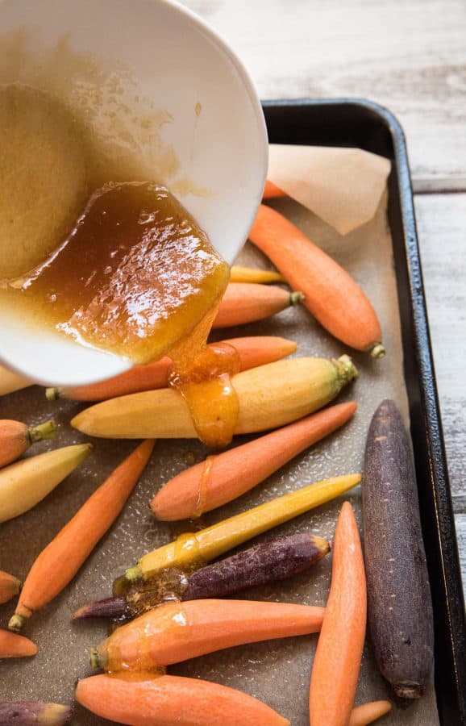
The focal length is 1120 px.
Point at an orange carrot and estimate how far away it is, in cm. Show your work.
Pixel: (163, 367)
Endpoints: (49, 398), (293, 343)
Apparent span = sqrt((293 - 49)^2 + (398 - 343)^2) = 250 px
Real span: about 13.0 cm
Distance from the camera = focal length * real span / apparent span = 1120 * 13.0 / 250 = 58.2 cm
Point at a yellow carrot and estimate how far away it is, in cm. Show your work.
Pixel: (250, 387)
Endpoints: (78, 428), (356, 375)
Apparent span = sqrt((356 - 78)^2 + (428 - 375)^2) = 283 px
Real span: about 14.5 cm
Distance from the camera = focal length * real span / apparent span = 1120 * 14.5 / 283 = 57.4 cm
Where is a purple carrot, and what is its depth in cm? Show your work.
Pixel: (230, 573)
Endpoints: (73, 617), (327, 544)
Apparent span = sqrt((327 - 73)^2 + (617 - 544)^2) = 264 px
Real span: about 12.7 cm
Distance from the camera = focal length * real span / apparent span = 1120 * 12.7 / 264 = 53.9 cm
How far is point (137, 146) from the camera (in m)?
0.519
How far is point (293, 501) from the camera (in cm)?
55.8
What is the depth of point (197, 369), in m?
0.581
